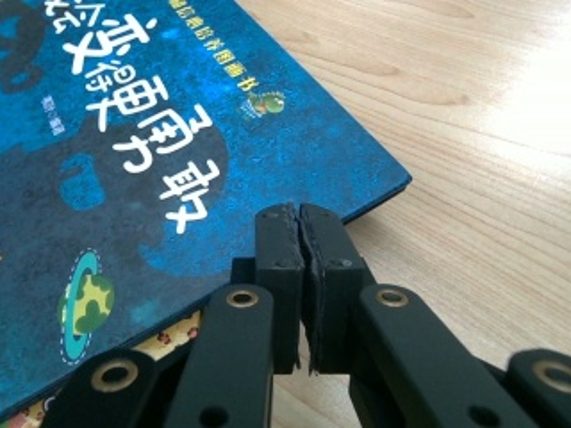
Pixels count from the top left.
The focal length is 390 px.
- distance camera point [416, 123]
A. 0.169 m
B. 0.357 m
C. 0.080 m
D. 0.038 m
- A. 0.169 m
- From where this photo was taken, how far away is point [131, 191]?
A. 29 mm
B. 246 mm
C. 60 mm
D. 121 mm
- D. 121 mm
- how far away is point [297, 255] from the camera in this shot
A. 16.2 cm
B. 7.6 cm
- B. 7.6 cm
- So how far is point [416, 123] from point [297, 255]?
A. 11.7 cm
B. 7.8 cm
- A. 11.7 cm
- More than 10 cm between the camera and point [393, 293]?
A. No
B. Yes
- A. No
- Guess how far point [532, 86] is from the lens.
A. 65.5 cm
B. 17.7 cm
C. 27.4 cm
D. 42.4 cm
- B. 17.7 cm
